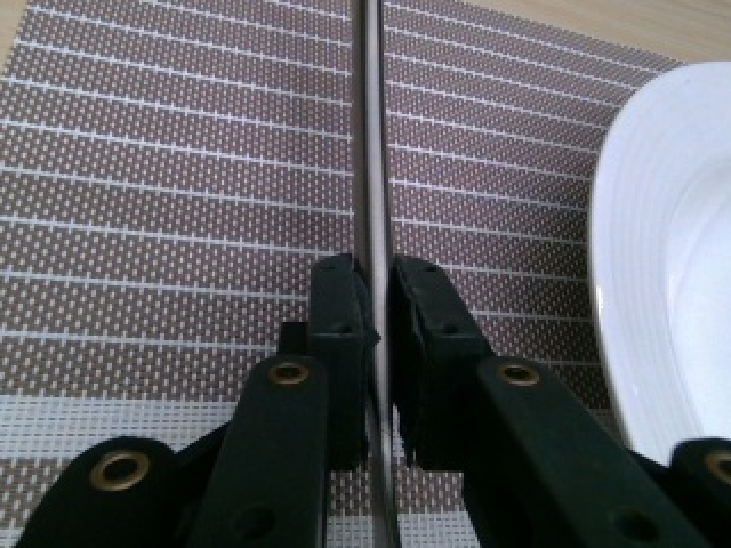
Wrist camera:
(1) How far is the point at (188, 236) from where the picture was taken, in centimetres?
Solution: 11 cm.
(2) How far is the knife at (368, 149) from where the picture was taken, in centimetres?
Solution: 10 cm.
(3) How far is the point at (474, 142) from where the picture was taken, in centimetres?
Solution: 16 cm.
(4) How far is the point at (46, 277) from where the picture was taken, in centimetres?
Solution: 10 cm.
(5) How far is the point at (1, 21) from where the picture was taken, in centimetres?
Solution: 12 cm.
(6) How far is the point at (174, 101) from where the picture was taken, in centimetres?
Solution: 13 cm.
